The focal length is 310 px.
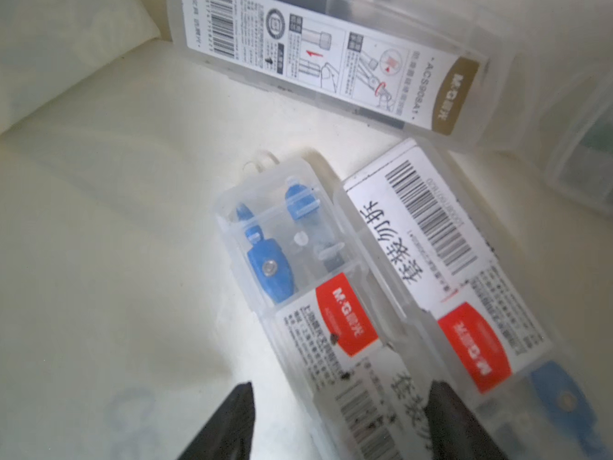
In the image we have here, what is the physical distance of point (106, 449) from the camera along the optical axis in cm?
12.2

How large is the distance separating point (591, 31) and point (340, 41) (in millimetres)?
95

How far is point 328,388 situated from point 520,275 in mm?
80

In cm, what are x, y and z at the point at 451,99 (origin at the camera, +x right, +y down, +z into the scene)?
(5.6, -4.6, 11.4)

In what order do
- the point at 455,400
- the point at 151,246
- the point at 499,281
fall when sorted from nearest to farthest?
the point at 455,400
the point at 499,281
the point at 151,246

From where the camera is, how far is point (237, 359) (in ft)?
0.40

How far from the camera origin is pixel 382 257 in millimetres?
117

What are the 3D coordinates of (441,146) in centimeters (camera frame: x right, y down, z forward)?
(5.5, -3.2, 12.2)

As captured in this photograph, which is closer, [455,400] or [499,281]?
[455,400]

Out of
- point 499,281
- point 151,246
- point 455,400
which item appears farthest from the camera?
point 151,246

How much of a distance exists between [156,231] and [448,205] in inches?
4.67

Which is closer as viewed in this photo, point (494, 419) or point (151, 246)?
point (494, 419)

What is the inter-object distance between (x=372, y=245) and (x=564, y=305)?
72 millimetres

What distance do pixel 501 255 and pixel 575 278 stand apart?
0.03 metres

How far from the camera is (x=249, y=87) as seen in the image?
13.8 centimetres

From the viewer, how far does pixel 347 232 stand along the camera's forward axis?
120mm

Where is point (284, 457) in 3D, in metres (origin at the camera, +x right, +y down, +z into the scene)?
(-0.007, 0.074, 0.111)

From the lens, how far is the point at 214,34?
0.410 ft

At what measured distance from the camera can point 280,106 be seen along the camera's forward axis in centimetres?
13.5

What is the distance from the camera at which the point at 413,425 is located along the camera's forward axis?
103mm

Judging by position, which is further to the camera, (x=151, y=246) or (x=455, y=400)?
(x=151, y=246)

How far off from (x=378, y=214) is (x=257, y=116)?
2.58 inches

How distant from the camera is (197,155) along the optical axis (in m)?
0.14
